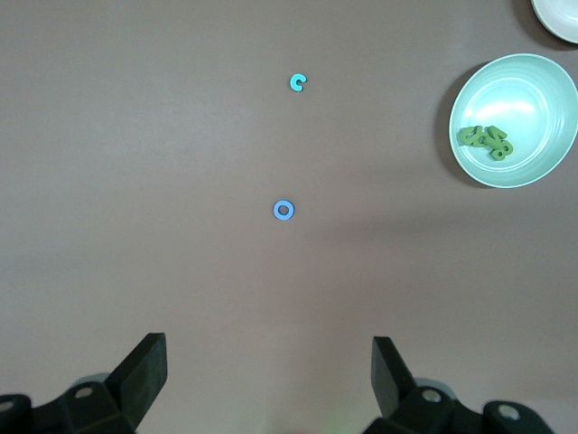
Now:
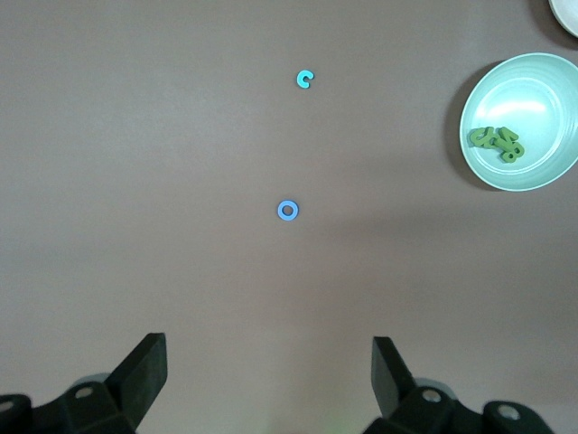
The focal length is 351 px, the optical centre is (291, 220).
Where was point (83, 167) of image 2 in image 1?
[84, 171]
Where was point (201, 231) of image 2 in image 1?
[199, 231]
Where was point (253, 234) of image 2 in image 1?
[250, 234]
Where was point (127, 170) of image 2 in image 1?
[127, 173]
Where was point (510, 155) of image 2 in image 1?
[499, 153]
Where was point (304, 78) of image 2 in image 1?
[297, 81]
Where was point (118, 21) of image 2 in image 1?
[117, 29]
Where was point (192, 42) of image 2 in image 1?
[189, 49]
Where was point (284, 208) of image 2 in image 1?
[279, 208]
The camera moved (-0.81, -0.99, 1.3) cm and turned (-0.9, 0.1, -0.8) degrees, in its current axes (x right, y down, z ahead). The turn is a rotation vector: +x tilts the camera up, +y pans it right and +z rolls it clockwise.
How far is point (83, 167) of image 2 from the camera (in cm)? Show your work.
Match in image 1: (84, 171)
Lens distortion: small
Without the rotation = (84, 171) rotated by (0.9, -0.1, 0.8) degrees = (83, 162)
Disparity in y = 162 - 167 = -5 px, too small to triangulate
Estimated depth ≈ 55.9 cm
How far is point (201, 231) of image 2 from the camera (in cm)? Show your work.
Match in image 1: (199, 231)
Lens distortion: small
Without the rotation = (199, 231) rotated by (0.9, -0.1, 0.8) degrees = (198, 224)
Disparity in y = 224 - 231 = -7 px, too small to triangulate
Estimated depth ≈ 58.2 cm
